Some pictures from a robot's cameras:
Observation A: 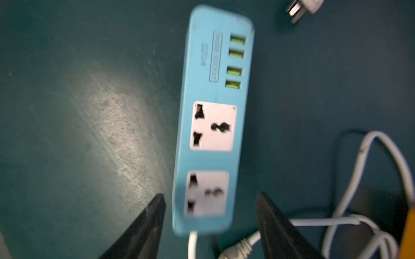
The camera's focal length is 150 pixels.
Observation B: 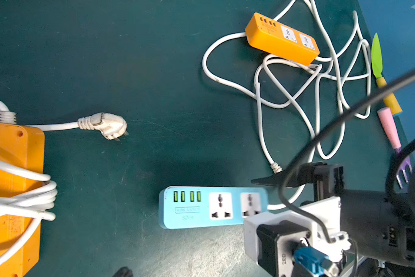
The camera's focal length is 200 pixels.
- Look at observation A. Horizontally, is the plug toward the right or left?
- right
